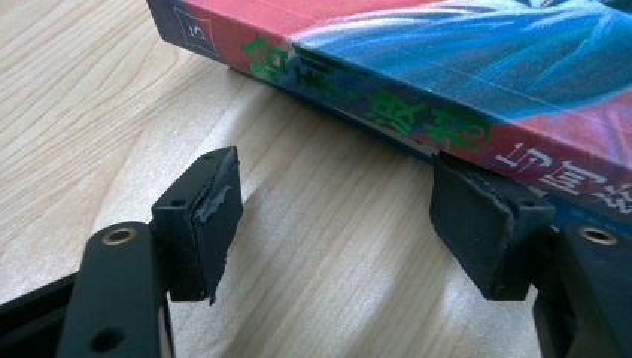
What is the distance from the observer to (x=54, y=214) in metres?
0.10

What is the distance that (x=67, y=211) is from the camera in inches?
4.09

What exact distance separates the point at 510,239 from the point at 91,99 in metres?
0.14

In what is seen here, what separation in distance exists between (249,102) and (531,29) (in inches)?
3.56

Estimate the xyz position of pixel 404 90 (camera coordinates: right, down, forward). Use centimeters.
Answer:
(2.0, -2.0, 7.1)

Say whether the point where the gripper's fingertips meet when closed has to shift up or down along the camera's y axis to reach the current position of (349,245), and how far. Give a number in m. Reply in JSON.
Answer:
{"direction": "down", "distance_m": 0.018}

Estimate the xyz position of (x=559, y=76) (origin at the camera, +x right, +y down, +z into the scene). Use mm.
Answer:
(53, -22, 69)

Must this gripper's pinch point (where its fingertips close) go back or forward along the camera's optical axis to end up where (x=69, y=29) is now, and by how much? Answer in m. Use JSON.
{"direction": "forward", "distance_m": 0.029}

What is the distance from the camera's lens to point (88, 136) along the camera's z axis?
0.382 ft

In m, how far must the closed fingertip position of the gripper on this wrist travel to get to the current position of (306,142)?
0.02

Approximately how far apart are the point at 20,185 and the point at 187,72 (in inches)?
2.72

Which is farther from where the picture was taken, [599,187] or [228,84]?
[228,84]

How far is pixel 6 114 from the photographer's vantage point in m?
0.12

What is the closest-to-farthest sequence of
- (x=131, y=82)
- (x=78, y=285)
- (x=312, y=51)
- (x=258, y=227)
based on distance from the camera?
(x=78, y=285) → (x=312, y=51) → (x=258, y=227) → (x=131, y=82)

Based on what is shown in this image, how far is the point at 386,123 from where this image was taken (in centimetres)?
8.1

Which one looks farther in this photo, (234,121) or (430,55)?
(234,121)

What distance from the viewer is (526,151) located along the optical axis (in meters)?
0.07

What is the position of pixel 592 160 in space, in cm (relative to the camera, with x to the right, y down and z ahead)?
(5.4, -0.4, 6.2)

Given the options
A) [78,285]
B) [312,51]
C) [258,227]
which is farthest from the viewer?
[258,227]

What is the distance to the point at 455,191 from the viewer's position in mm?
79

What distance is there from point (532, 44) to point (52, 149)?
0.15 m

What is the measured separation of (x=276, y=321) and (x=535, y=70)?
0.293 ft

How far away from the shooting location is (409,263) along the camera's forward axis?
9.8cm

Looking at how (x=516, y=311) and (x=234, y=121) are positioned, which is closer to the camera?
(x=516, y=311)

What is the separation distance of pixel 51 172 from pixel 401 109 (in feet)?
0.38

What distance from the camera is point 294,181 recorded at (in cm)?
10.9

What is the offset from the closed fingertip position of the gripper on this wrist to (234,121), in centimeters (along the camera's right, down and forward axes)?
(-4.0, -2.3, 0.8)
